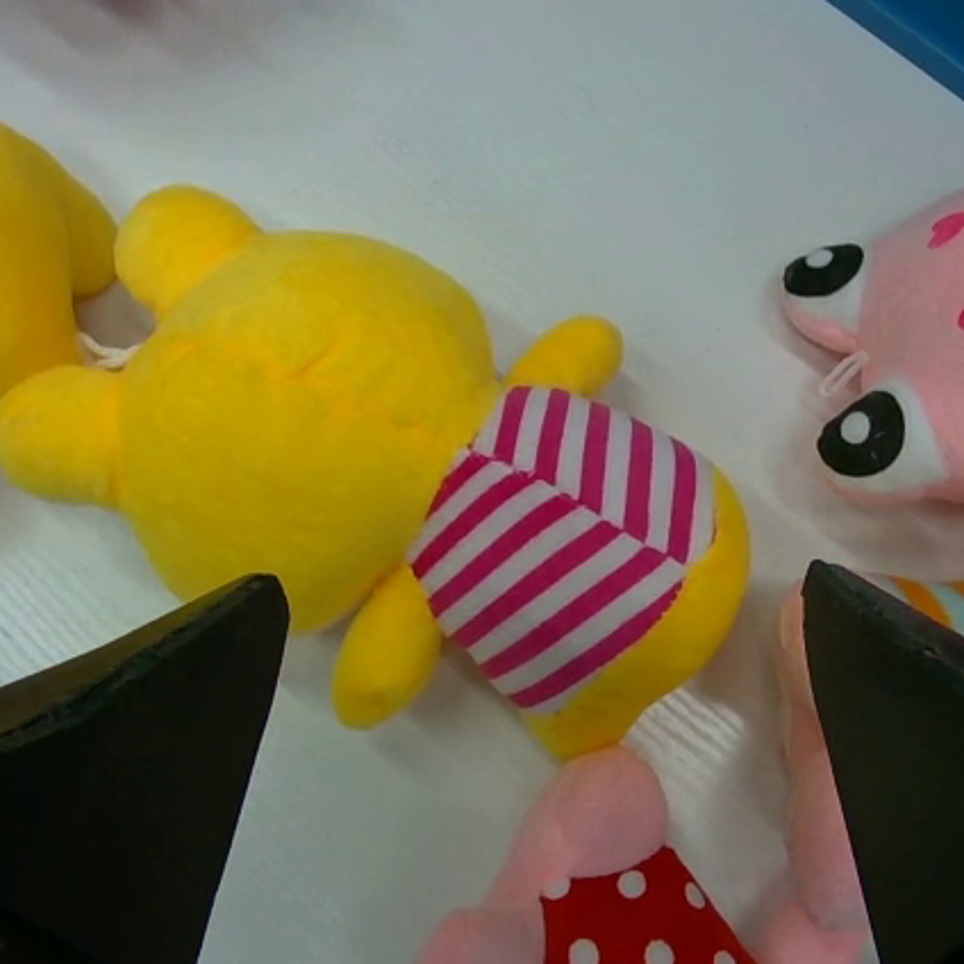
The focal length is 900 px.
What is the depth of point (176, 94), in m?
0.331
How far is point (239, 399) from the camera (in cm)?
22.1
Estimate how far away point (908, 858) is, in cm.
10.3
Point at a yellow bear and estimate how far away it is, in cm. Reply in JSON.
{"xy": [312, 426], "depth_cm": 22.1}
